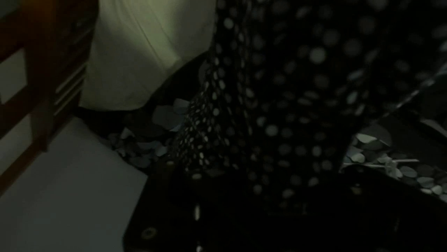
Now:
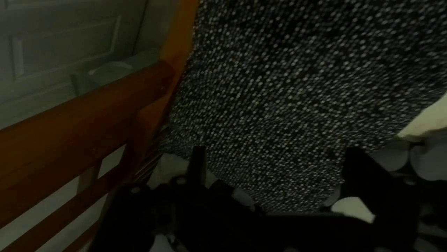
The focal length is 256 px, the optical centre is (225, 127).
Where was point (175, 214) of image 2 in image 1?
on the gripper
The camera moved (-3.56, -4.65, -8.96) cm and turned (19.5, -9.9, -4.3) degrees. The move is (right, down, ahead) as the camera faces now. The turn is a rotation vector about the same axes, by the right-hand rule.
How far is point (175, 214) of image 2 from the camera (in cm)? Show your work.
In image 1: it moves with the camera, so can't triangulate
Depth ≈ 11.5 cm
